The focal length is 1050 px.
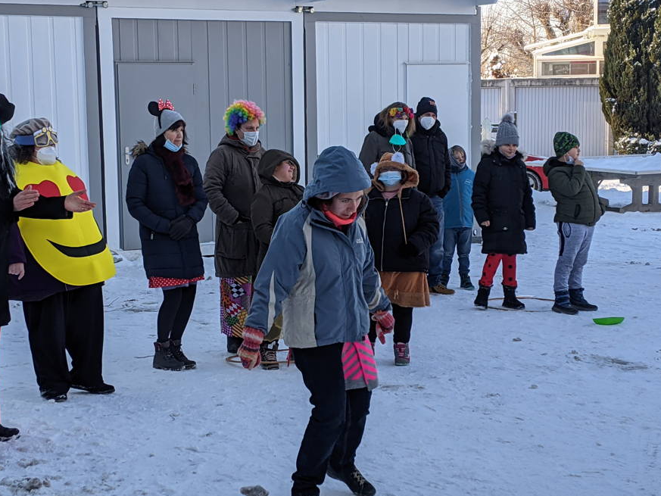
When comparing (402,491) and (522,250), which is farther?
(522,250)

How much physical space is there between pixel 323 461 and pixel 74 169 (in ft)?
25.2

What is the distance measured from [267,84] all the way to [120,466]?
26.1 ft

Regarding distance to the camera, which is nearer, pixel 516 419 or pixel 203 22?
pixel 516 419

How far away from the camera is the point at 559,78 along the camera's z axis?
27096 mm

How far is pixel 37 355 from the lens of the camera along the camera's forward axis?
6.14 meters

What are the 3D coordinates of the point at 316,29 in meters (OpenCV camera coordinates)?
(-0.17, -2.60, 12.49)

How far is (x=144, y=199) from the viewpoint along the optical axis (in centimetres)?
682

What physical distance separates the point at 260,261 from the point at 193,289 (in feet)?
1.61

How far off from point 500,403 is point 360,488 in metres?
1.77

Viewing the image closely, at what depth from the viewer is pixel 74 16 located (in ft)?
37.0

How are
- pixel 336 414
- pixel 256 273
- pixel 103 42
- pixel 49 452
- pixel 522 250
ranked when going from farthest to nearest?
pixel 103 42 > pixel 522 250 > pixel 256 273 > pixel 49 452 > pixel 336 414

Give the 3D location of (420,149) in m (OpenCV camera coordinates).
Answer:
(0.83, -0.91, 9.64)

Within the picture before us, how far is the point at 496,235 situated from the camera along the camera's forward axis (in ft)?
29.3

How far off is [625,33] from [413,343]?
1920cm

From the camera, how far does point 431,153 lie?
9.67 m

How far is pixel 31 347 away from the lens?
6.16m

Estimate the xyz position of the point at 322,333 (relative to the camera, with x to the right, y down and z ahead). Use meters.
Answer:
(-0.03, 0.36, 4.43)

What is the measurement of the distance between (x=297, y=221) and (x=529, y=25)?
167 feet

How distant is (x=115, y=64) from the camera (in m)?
11.6

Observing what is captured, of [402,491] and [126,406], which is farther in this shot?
[126,406]

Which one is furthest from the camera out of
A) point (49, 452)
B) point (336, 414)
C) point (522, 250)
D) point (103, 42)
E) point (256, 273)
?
point (103, 42)

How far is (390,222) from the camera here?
6979 mm
